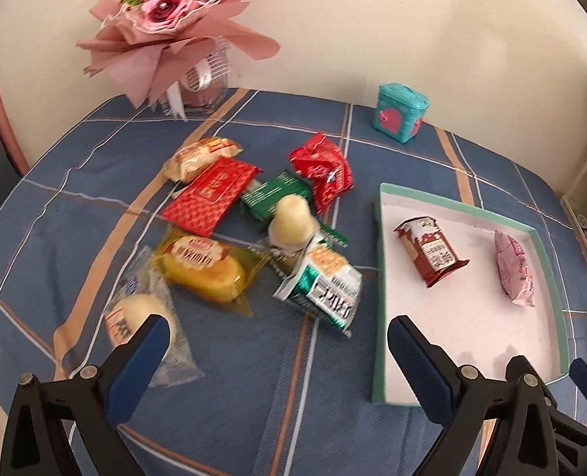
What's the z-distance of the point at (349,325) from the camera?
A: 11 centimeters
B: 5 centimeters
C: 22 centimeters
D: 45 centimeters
C
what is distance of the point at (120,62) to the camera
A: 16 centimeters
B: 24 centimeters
B
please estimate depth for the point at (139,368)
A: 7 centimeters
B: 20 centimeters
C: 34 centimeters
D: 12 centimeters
A
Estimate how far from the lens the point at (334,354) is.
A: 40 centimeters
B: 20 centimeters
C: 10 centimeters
B
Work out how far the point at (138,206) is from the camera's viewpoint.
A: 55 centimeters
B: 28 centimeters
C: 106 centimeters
B
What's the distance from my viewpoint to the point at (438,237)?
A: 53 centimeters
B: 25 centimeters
B
